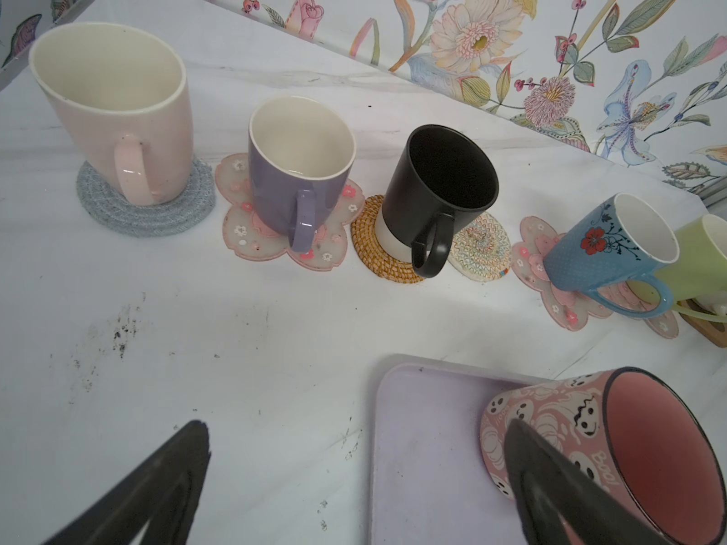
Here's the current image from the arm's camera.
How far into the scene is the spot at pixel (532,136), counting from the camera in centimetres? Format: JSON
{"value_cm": 54.8}

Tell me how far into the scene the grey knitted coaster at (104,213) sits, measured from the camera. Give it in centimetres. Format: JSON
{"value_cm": 24.9}

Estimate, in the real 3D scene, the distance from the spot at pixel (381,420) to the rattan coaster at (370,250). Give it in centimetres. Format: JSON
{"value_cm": 15.2}

